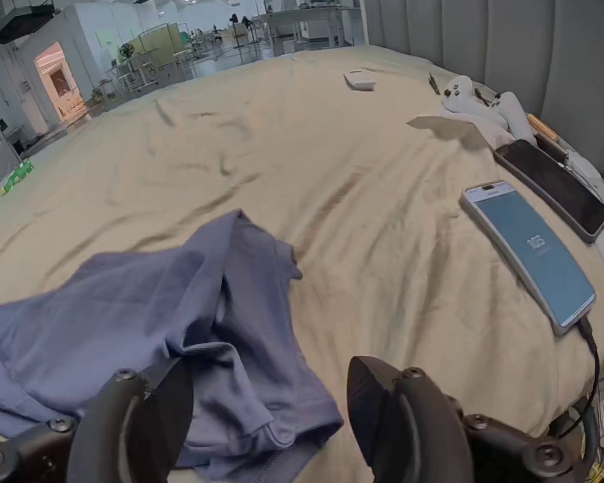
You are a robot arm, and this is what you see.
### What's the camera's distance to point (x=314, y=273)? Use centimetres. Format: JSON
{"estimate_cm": 18.2}

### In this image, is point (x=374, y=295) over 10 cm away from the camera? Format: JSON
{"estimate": true}

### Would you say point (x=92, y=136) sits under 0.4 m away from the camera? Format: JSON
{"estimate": false}

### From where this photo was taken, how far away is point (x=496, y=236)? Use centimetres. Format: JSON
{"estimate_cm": 18.1}

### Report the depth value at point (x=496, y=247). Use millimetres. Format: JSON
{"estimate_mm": 179}

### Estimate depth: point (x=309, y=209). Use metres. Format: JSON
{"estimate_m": 0.226}

